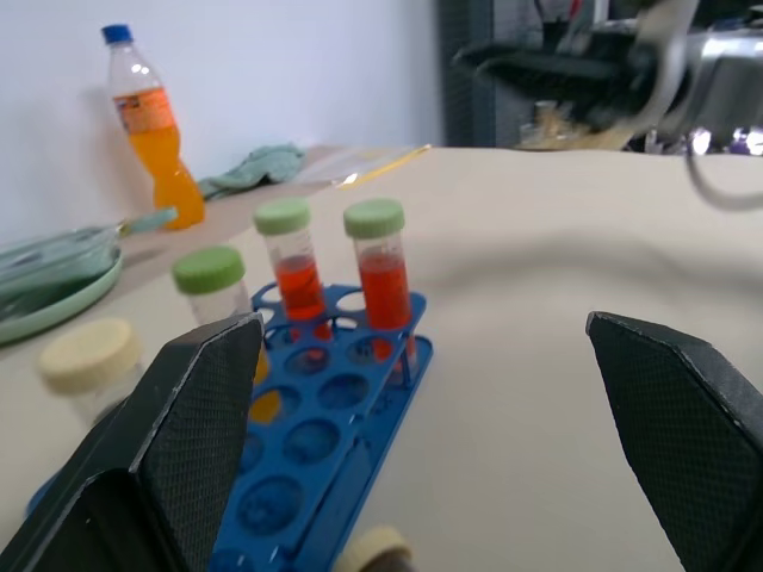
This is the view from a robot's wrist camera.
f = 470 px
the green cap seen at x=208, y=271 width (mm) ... 31
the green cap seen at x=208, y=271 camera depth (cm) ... 21.5
